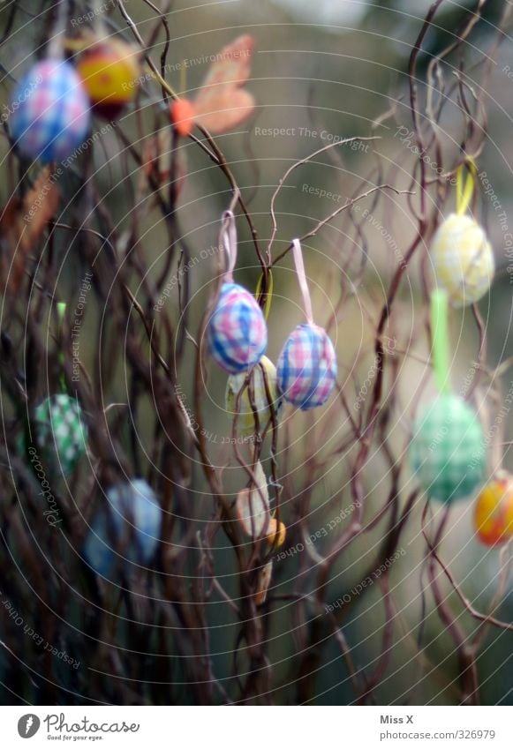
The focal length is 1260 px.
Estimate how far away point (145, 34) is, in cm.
77.5
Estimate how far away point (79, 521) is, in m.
0.775
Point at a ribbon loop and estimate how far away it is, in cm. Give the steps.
Position in the image: (440, 339)
Edges: (438, 288), (442, 392)
Size in pixels = √((442 − 438)² + (392 − 288)²) = 104 px
Actual size ≈ 6.5 cm
Depth = focal length × actual size / size in pixels = 1260 × 6.5 / 104 = 78.8 cm
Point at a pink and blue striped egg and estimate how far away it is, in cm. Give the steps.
Position in the image: (49, 112)
Edges: (43, 162), (56, 59)
Size in pixels = √((56 − 43)² + (162 − 59)²) = 104 px
Actual size ≈ 6.3 cm
Depth = focal length × actual size / size in pixels = 1260 × 6.3 / 104 = 76.3 cm
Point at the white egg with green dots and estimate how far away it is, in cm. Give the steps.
Position in the image: (58, 433)
Edges: (57, 394), (59, 474)
Size in pixels = √((59 − 57)² + (474 − 394)²) = 80 px
Actual size ≈ 4.9 cm
Depth = focal length × actual size / size in pixels = 1260 × 4.9 / 80 = 77.2 cm
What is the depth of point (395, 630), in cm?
79.0
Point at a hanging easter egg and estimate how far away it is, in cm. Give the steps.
Position in the image: (448, 449)
Edges: (446, 393), (450, 501)
Size in pixels = √((450 − 446)² + (501 − 393)²) = 108 px
Actual size ≈ 6.7 cm
Depth = focal length × actual size / size in pixels = 1260 × 6.7 / 108 = 78.2 cm
